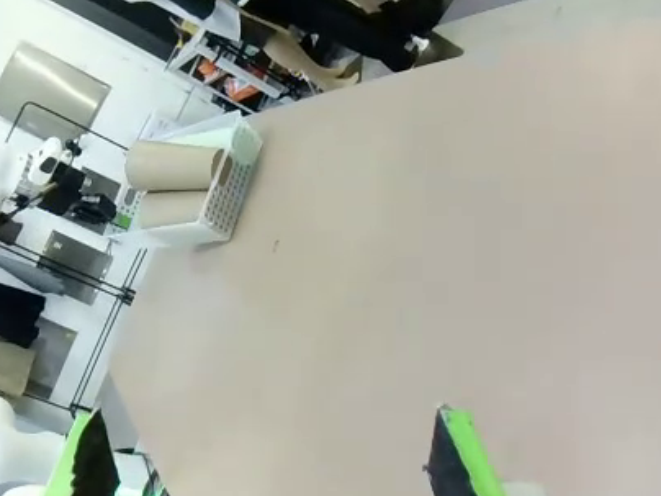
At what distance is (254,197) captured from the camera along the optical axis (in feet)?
2.943

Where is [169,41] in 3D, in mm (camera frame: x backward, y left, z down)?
(-4443, 1267, -1663)

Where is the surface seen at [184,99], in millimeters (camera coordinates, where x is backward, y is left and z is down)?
(-4468, 1136, -1176)

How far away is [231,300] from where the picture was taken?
80.5 cm

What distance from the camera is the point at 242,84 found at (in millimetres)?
3589

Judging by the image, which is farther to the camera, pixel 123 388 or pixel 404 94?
pixel 123 388

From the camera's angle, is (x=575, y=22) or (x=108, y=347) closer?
(x=575, y=22)

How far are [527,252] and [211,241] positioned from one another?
24.18 inches

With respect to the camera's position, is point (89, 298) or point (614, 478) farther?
point (89, 298)

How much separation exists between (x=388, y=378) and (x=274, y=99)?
3350mm

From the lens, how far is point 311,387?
1.857 feet

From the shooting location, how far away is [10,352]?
12.613 ft

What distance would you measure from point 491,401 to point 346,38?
6.931ft

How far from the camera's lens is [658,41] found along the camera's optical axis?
38.2 centimetres

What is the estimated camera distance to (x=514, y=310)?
40.8 centimetres

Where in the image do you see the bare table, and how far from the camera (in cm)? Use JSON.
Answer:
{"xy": [462, 261], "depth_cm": 47.3}

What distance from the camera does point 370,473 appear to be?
0.449 m

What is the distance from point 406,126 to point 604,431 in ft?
1.311
